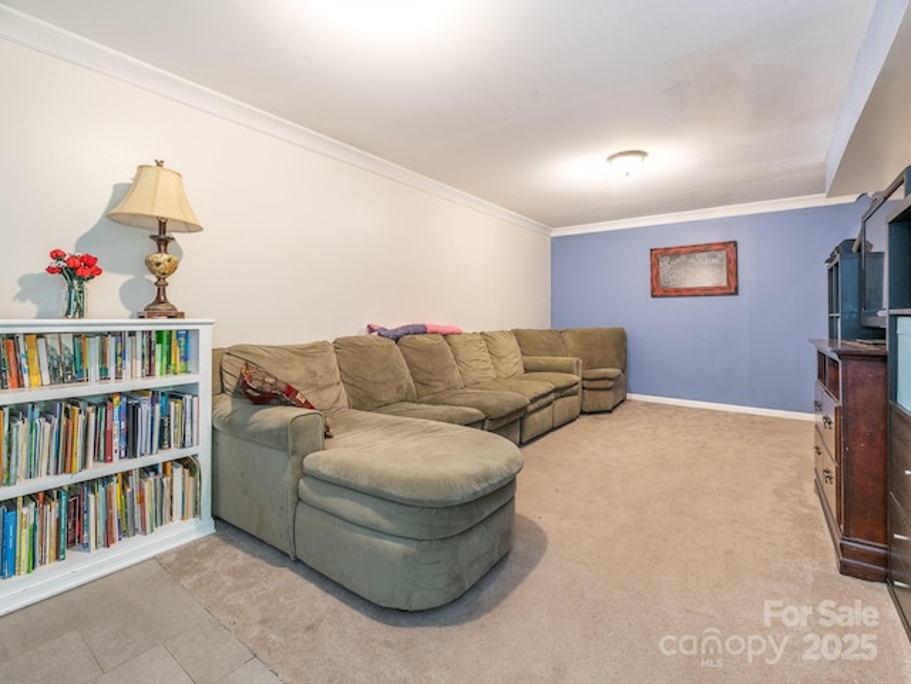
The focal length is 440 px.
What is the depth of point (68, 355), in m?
1.889
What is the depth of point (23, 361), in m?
1.752
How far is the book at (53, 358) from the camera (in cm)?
185.6
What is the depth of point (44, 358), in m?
1.824
